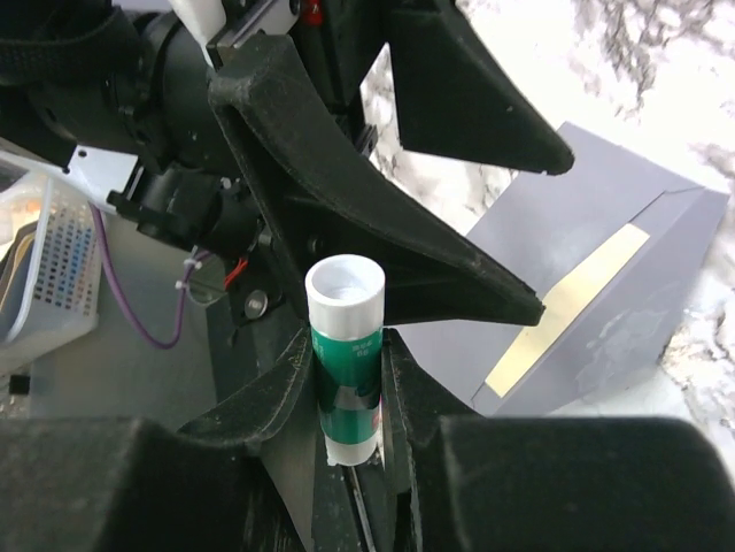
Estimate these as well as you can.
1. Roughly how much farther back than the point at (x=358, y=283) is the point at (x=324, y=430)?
31 millimeters.
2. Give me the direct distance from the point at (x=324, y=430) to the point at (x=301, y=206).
About 72 millimeters apart.
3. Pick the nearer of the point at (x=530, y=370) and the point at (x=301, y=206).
The point at (x=301, y=206), by the look of it.
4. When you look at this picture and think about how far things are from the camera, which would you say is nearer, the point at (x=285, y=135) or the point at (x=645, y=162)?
The point at (x=285, y=135) is nearer.
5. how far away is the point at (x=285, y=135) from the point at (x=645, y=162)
Straight line: 300 millimeters.
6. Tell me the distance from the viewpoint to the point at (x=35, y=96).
172 millimeters, roughly.
